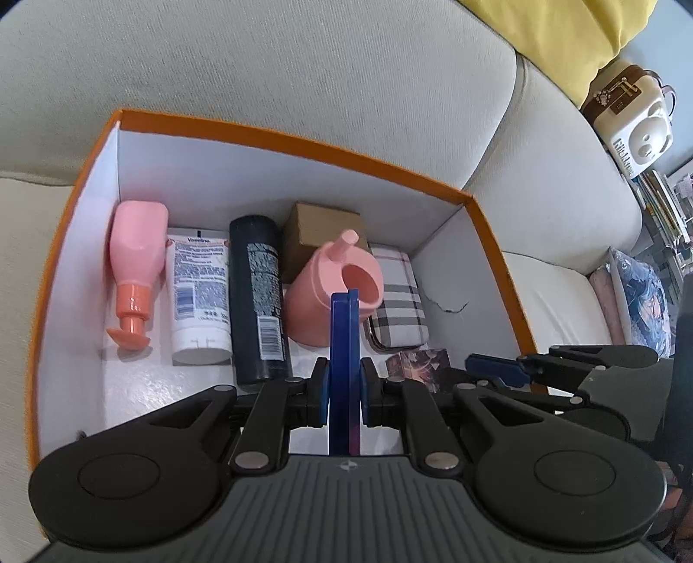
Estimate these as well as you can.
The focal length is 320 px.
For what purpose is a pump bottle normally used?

It is normally used to dispense liquid, such as soap or lotion.

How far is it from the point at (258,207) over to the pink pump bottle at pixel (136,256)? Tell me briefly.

My estimate is 4in.

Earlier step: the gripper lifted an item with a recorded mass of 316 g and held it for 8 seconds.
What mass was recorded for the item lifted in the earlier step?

The recorded mass of the item was 316 g.

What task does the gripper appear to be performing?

Placing or retrieving a blue item

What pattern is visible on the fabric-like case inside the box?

The case displays a plaid pattern of dark lines on a light background.

